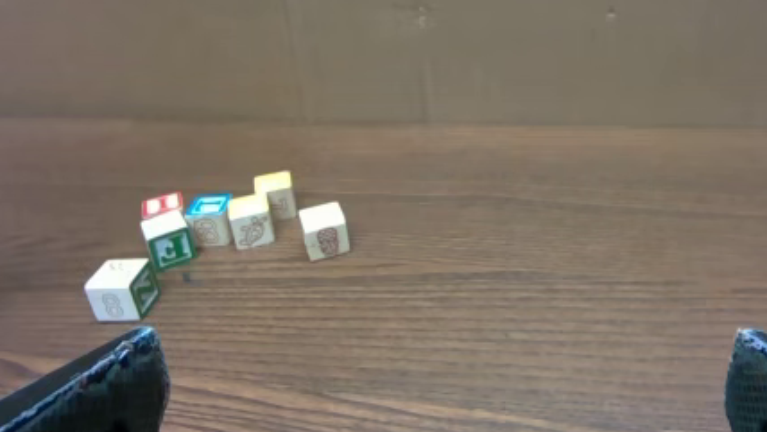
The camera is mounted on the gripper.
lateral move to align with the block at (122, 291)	21.1 centimetres to the left
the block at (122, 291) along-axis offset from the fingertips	23.2 centimetres
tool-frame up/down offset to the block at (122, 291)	17.1 centimetres down
